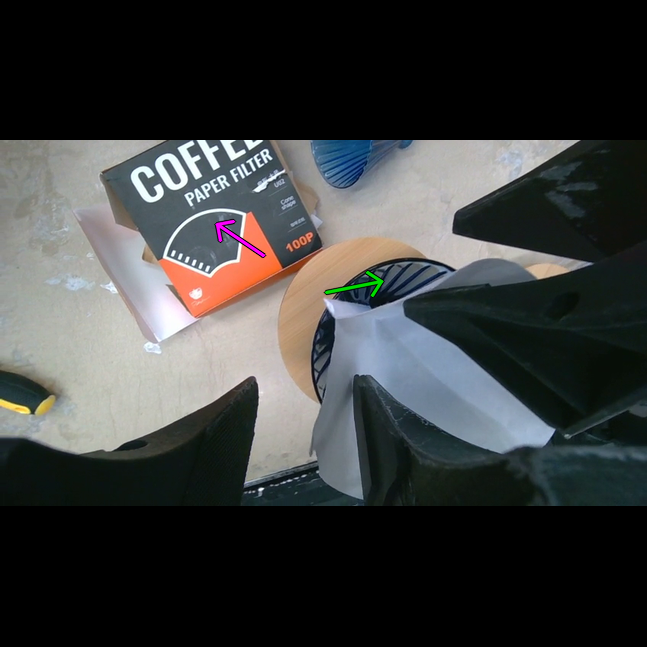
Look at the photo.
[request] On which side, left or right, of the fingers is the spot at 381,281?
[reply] Horizontally, the spot at 381,281 is offset from the gripper to the right.
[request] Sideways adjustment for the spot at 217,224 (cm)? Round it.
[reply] Measured left/right from the fingertips, the spot at 217,224 sits 8 centimeters to the left.
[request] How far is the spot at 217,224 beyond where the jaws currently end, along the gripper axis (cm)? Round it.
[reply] The axial distance from the jaws to the spot at 217,224 is 17 centimeters.
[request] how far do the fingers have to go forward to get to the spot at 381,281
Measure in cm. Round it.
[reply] The fingertips would draw level with the spot at 381,281 after a forward move of 6 centimeters.
